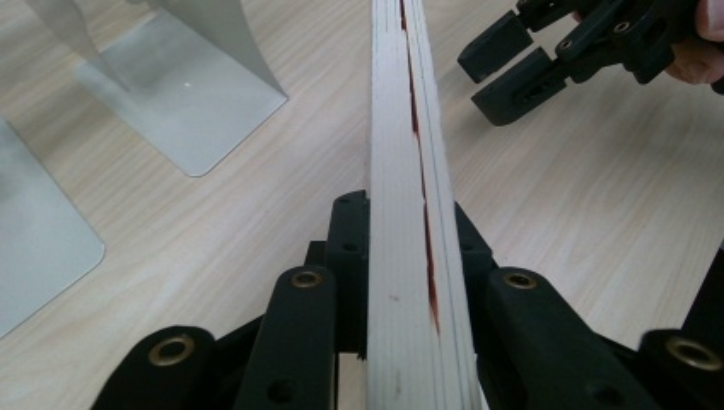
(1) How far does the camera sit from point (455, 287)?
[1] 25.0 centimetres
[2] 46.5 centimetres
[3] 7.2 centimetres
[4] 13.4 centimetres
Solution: 3
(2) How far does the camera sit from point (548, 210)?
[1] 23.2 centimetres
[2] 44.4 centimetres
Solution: 1
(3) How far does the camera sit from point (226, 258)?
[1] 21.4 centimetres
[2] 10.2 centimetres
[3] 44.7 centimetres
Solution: 1
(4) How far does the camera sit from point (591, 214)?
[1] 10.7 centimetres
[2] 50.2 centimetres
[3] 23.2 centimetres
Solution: 3
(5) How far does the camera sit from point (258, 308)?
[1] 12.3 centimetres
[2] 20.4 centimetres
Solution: 2
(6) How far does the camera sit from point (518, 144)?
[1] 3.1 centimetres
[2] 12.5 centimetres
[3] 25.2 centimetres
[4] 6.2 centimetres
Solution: 3
